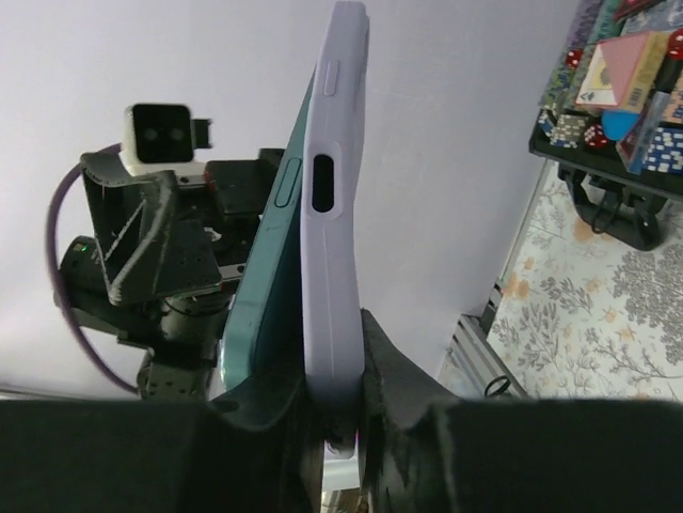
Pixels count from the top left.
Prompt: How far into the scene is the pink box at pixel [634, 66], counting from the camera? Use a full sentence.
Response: The distance between the lens and the pink box at pixel [634, 66] is 40.0 centimetres.

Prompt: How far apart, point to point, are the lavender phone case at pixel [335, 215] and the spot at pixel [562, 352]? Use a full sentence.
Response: A string stretched from the lavender phone case at pixel [335, 215] to the spot at pixel [562, 352] would measure 52.1 centimetres.

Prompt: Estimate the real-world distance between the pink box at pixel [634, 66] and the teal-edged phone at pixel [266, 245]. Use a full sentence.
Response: In the real scene, the pink box at pixel [634, 66] and the teal-edged phone at pixel [266, 245] are separated by 42.9 centimetres, point to point.

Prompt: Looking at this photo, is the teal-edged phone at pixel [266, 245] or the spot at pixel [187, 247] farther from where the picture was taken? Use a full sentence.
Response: From the camera's viewpoint, the farther of the teal-edged phone at pixel [266, 245] and the spot at pixel [187, 247] is the spot at pixel [187, 247].

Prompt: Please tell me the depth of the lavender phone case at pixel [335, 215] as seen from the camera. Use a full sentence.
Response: The scene depth at the lavender phone case at pixel [335, 215] is 10.8 centimetres.

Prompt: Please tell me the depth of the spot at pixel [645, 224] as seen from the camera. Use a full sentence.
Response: From the lens, the spot at pixel [645, 224] is about 42.9 centimetres away.

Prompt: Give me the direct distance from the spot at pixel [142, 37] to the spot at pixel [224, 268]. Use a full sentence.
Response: distance from the spot at pixel [142, 37] to the spot at pixel [224, 268] is roughly 50.9 centimetres

